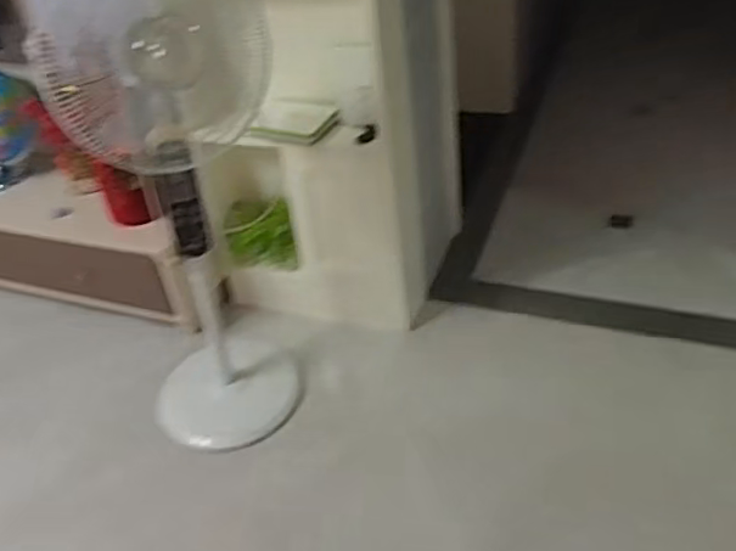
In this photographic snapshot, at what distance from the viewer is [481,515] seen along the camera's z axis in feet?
5.411

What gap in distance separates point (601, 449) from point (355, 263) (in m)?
0.792

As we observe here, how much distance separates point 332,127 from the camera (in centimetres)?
181.6

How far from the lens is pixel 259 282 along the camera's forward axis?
2174 millimetres

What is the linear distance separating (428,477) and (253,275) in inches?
32.64

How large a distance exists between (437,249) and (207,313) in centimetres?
85.5

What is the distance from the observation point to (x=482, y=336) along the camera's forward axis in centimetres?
201.1

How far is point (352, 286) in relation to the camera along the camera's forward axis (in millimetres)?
2078

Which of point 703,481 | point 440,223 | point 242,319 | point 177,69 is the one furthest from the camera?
point 440,223

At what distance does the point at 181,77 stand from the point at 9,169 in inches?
51.59

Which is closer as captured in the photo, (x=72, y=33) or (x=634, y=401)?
(x=72, y=33)

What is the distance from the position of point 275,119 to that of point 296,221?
287 millimetres

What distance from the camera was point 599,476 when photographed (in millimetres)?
1729

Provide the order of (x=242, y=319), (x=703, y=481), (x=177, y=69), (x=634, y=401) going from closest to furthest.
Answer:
(x=177, y=69)
(x=703, y=481)
(x=634, y=401)
(x=242, y=319)

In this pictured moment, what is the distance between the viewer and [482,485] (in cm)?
170.8

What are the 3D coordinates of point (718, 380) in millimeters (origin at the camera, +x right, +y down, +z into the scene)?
(843, 251, 1818)

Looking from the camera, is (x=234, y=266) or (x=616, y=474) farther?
(x=234, y=266)

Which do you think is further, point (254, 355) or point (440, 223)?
point (440, 223)

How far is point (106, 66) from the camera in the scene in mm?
1423

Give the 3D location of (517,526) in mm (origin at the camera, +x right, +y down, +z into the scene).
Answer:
(329, 553, 1647)

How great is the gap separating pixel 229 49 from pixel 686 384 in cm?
140.8

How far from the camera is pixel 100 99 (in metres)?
1.416

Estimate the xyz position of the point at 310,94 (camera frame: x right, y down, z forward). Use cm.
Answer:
(-15.5, -49.1, 193.0)
